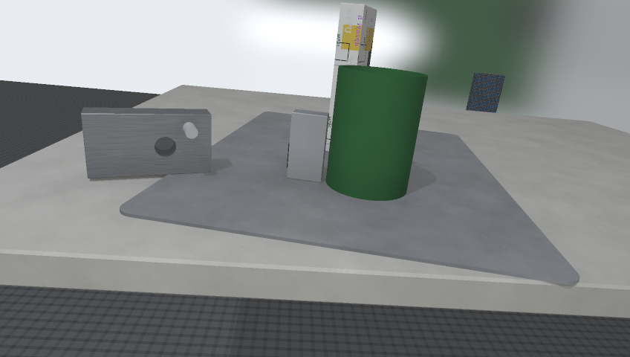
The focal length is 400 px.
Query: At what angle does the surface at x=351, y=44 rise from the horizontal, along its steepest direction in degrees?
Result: about 90 deg
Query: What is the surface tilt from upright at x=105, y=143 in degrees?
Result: about 0 deg
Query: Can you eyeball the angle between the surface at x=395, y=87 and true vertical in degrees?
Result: about 0 deg
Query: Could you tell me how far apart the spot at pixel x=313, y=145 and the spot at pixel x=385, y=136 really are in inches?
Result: about 3.0 inches
